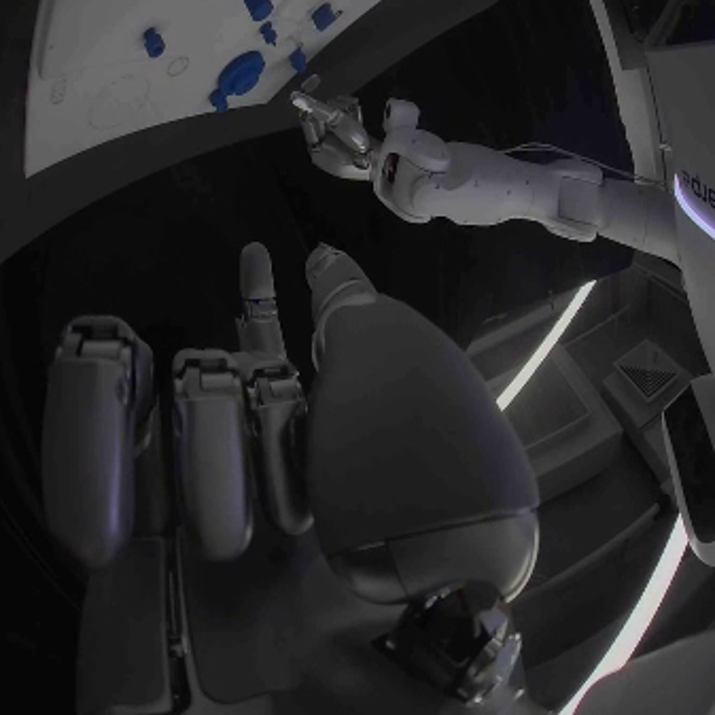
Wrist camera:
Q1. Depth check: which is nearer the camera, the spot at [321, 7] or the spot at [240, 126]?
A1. The spot at [321, 7].

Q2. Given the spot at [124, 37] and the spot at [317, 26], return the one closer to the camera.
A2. The spot at [124, 37].

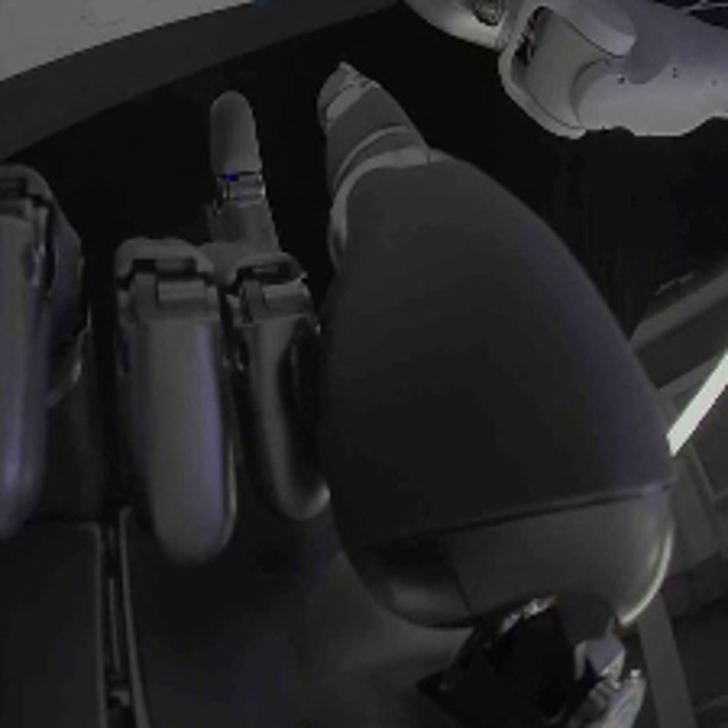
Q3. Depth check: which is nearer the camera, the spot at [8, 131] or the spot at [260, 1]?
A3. The spot at [8, 131].

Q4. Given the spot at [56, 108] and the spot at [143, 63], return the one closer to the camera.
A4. The spot at [56, 108].

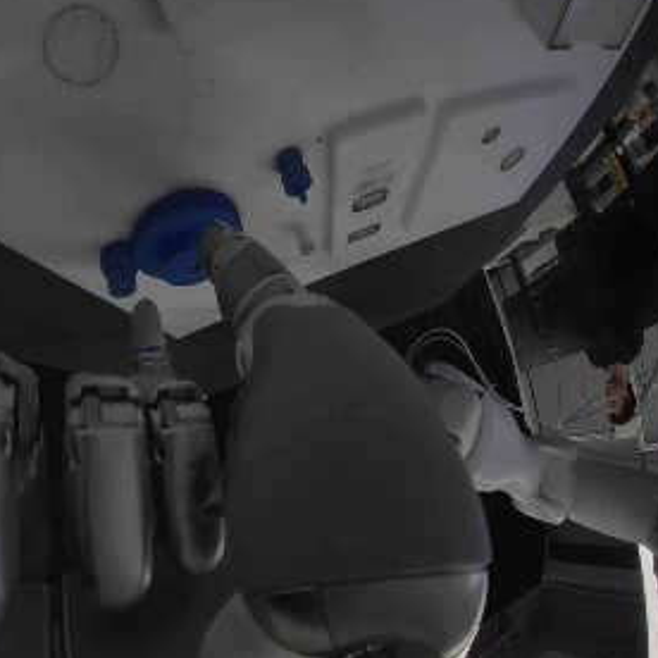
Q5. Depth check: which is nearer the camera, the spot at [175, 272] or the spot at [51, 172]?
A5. The spot at [51, 172].

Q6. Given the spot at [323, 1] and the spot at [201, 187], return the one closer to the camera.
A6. The spot at [323, 1].

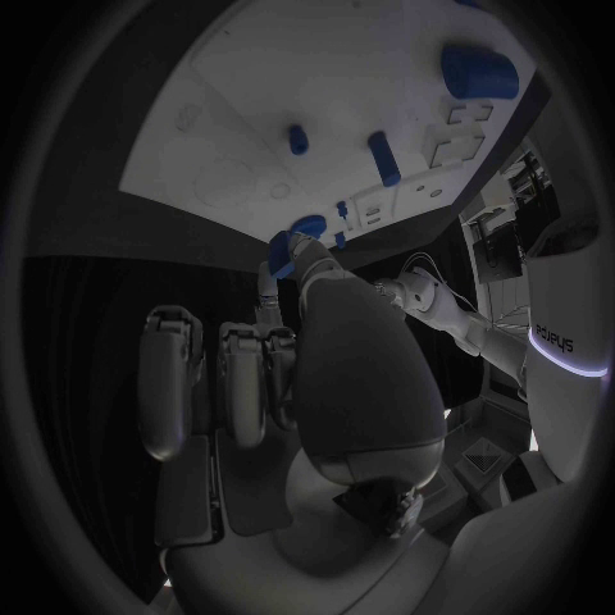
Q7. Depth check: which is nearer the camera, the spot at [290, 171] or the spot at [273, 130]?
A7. The spot at [273, 130].

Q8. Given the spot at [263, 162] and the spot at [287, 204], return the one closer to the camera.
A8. The spot at [263, 162].

